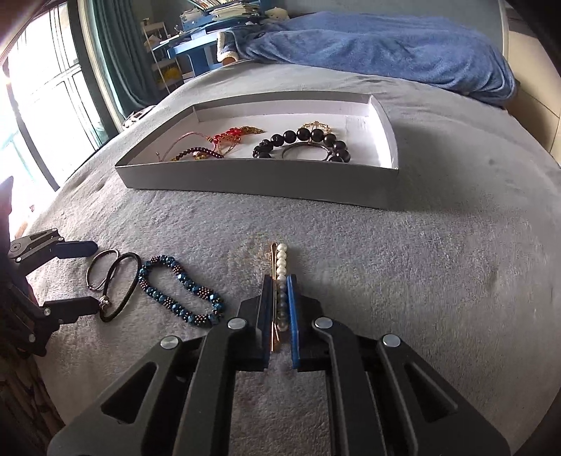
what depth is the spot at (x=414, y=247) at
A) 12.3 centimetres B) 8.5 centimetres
A) 12.3 centimetres

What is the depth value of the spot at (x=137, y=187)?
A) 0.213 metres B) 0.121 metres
A) 0.213 metres

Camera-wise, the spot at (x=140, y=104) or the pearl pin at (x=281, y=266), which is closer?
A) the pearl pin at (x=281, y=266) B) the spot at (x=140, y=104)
A) the pearl pin at (x=281, y=266)

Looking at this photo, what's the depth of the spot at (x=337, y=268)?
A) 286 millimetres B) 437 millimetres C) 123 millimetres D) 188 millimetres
C) 123 millimetres

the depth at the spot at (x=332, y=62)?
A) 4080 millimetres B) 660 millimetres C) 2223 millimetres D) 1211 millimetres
B) 660 millimetres

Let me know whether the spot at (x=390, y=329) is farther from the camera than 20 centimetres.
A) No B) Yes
A) No

